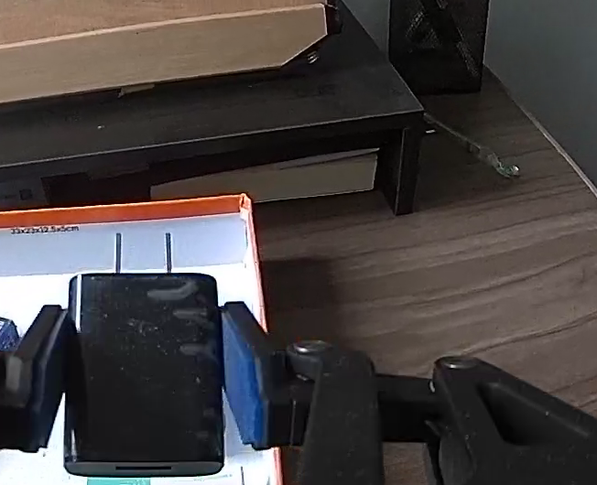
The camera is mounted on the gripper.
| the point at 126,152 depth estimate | 14.1 inches |
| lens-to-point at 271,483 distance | 9.8 inches |
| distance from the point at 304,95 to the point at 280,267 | 4.0 inches |
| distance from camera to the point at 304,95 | 15.7 inches |
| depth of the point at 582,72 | 26.7 inches |
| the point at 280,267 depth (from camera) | 15.7 inches |
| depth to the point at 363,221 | 16.9 inches |
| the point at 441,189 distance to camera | 17.8 inches |
